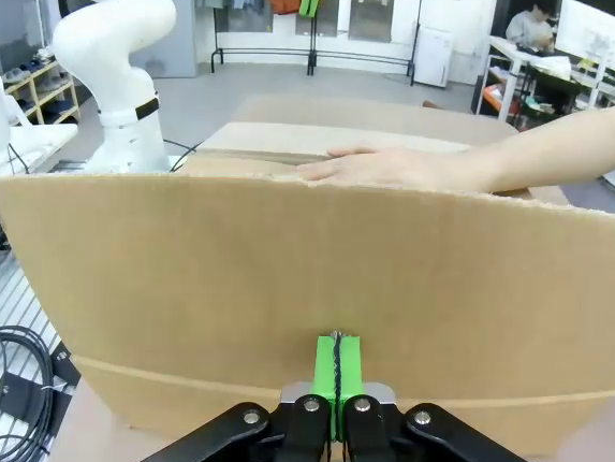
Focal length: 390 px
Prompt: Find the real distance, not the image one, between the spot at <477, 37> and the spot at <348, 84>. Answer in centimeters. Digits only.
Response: 156

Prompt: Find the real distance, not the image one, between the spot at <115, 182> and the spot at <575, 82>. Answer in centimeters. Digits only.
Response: 291

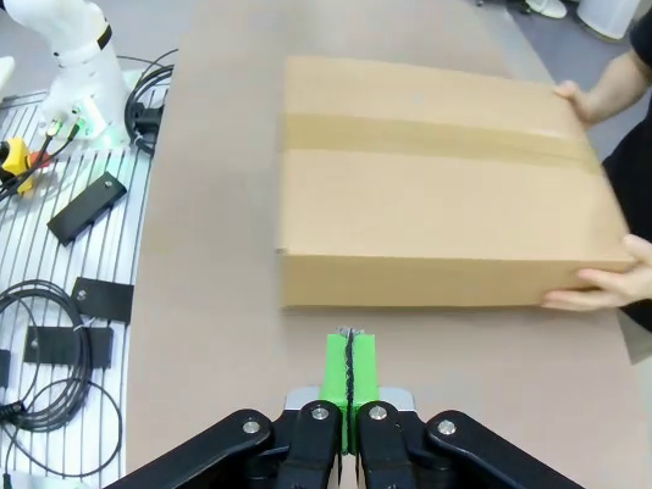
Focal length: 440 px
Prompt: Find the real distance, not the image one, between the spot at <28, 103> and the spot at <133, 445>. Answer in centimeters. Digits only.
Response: 86

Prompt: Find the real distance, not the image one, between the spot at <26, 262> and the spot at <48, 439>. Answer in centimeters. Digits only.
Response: 31

